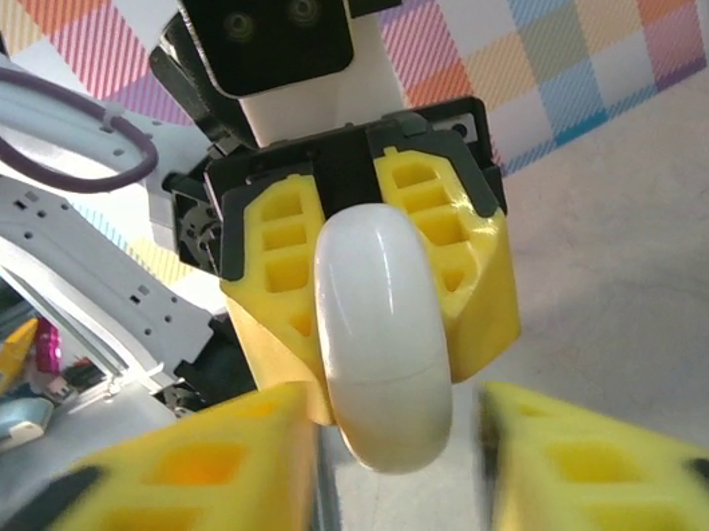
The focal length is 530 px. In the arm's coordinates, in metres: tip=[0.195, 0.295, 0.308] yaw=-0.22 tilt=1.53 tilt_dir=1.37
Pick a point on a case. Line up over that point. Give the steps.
Case: pixel (379, 331)
Going straight down, the gripper lands at: (394, 410)
Error right in the picture ≈ 0.005 m (measured parallel to the ground, though from here the point appears left of the landing spot)
Error up in the picture ≈ 0.001 m
Picture right, in the arm's axes = (cos(yaw), sin(yaw)) = (cos(-0.22), sin(-0.22)) = (0.976, -0.218)
Picture up, in the arm's axes = (-sin(yaw), cos(yaw)) = (0.218, 0.976)
Move = error right × picture right + error up × picture up = 0.005 × (0.976, -0.218) + 0.001 × (0.218, 0.976) = (0.005, 0.000) m
Target = tip + move = (0.195, 0.295) + (0.005, 0.000) = (0.200, 0.295) m
Distance to move = √(0.005² + 0.000²) = 0.005 m
Already lined up (within 0.02 m)? 0.005 < 0.02, so yes
